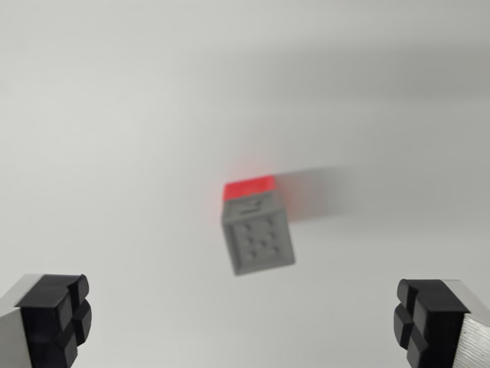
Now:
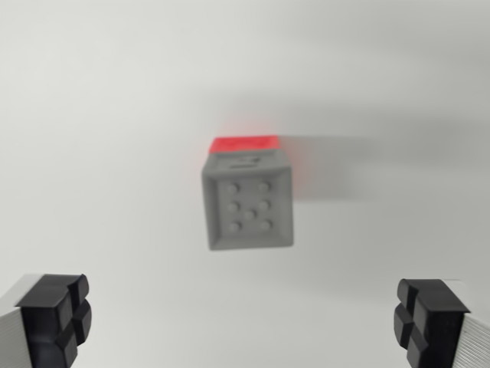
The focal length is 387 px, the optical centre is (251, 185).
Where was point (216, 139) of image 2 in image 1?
[226, 185]
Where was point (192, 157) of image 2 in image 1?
[209, 202]
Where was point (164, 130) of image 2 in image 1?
[185, 185]
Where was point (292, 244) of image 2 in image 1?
[294, 262]
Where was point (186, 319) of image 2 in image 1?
[223, 330]
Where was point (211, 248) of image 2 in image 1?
[235, 274]
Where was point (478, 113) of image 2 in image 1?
[428, 133]
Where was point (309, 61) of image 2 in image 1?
[288, 116]
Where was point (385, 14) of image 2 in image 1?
[340, 72]
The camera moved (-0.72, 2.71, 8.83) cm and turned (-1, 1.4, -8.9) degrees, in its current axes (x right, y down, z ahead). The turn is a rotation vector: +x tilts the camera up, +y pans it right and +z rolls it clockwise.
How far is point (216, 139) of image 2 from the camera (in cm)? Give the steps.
Same point in image 1: (226, 185)
Lens distortion: small
Without the rotation = (226, 185) rotated by (1, -1.4, 8.9) degrees = (217, 174)
Shift in y = 174 - 139 = 35 px
Pixels from centre = 174 - 185 = -11 px
Depth = (focal length * move down - pixels from centre * move ahead) / shift = (387 * 2.71 - (-11) * 8.83) / 35 = (1048.77 - (-97.13)) / 35 = 1145.9 / 35 = 32.7 cm
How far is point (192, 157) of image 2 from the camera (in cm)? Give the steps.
Same point in image 1: (209, 202)
Lens distortion: small
Without the rotation = (209, 202) rotated by (1, -1.4, 8.9) degrees = (198, 188)
Shift in y = 188 - 157 = 31 px
Pixels from centre = 188 - 185 = 3 px
Depth = (focal length * move down - pixels from centre * move ahead) / shift = (387 * 2.71 - 3 * 8.83) / 31 = (1048.77 - 26.49) / 31 = 1022.28 / 31 = 33.0 cm
